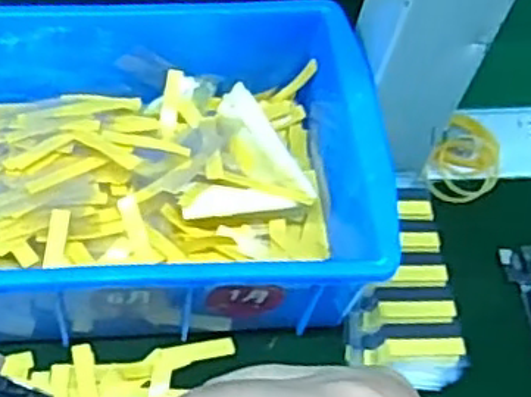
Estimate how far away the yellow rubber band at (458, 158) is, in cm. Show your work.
Endpoints: (462, 113), (462, 204)
Real span ≈ 4.4 cm
Span in pixels = 204 − 113 = 91 px
Focal length ≈ 820 px
Distance = focal length × real span / span in pixels = 820 × 4.4 / 91 = 39.6 cm
